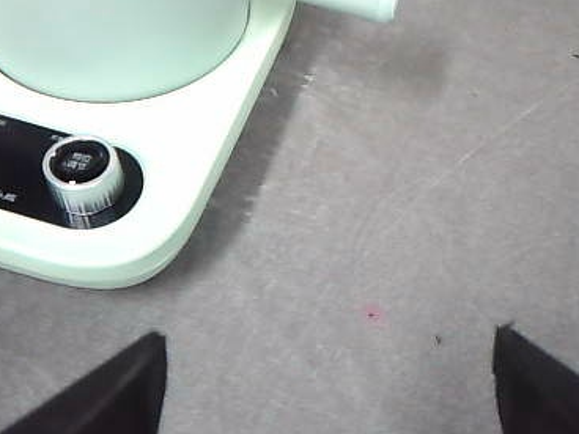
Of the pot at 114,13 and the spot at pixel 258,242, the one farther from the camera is the spot at pixel 258,242.
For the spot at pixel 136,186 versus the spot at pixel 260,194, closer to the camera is the spot at pixel 136,186.
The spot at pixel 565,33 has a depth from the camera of 20.0 in.
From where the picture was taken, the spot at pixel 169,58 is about 14.4 in away.
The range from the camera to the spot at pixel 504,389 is 4.5 in.
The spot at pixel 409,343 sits 14.6 in from the camera.
